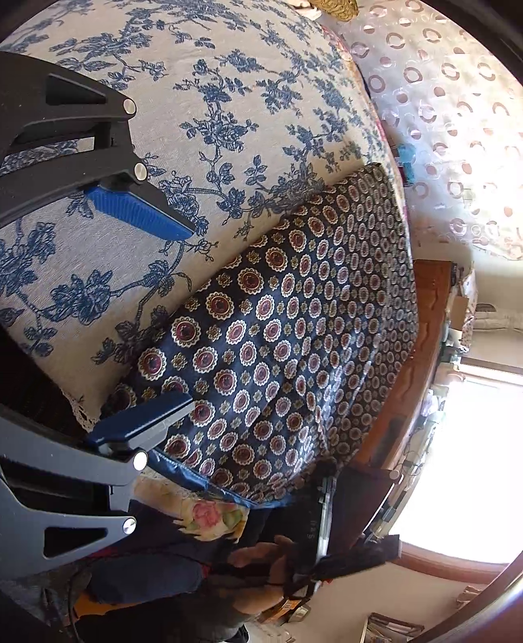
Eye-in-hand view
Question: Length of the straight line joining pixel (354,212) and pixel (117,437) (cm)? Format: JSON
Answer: {"answer_cm": 24.4}

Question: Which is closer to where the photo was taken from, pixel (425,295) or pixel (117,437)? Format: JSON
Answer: {"answer": "pixel (117,437)"}

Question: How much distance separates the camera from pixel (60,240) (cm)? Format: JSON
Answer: {"answer_cm": 8.7}

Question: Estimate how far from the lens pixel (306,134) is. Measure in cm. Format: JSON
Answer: {"answer_cm": 17.9}

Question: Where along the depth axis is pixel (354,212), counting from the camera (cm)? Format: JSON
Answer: {"answer_cm": 20.9}

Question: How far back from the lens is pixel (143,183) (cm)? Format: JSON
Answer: {"answer_cm": 7.2}

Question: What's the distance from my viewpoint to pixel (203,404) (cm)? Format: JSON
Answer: {"answer_cm": 13.1}

